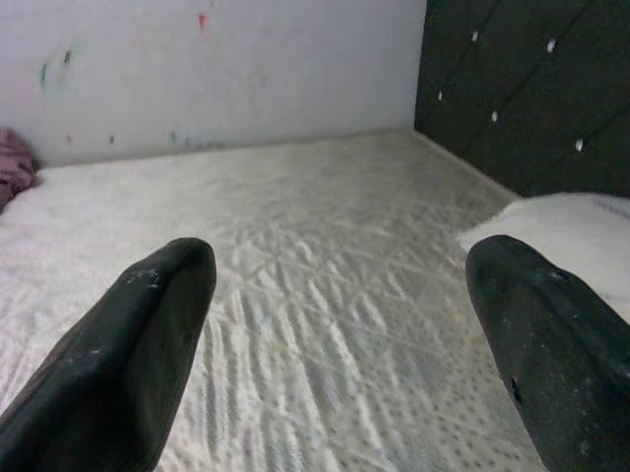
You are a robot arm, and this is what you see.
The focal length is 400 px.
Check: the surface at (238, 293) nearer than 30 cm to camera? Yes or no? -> no
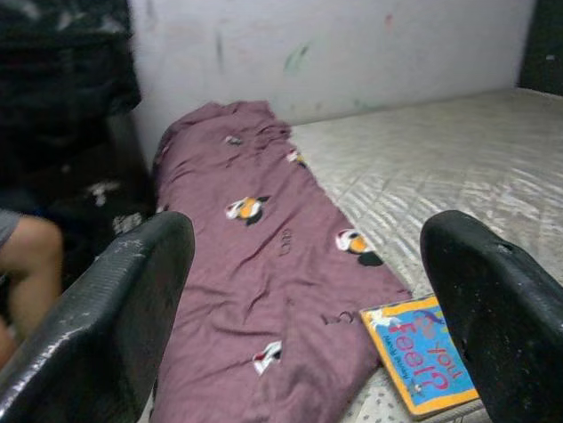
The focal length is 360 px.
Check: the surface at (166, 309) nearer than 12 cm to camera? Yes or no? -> yes
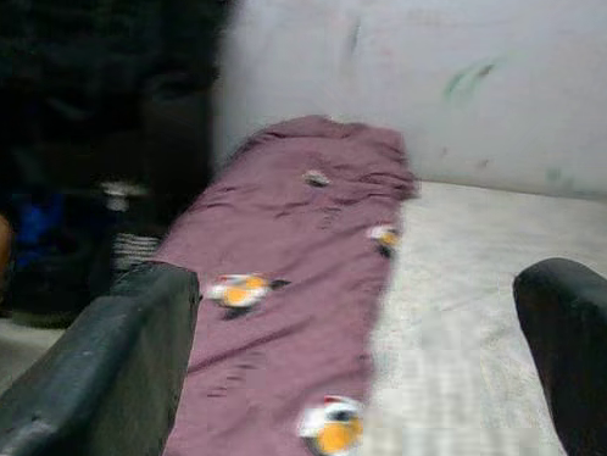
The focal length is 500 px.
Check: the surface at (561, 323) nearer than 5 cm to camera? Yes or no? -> no
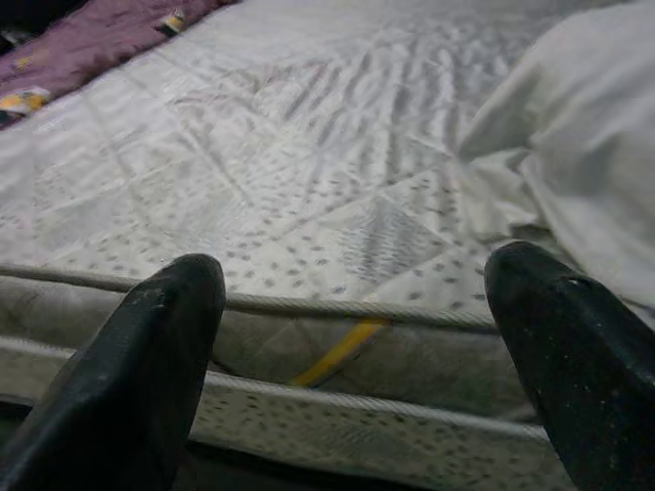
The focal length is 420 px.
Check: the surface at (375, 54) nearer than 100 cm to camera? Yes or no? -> yes
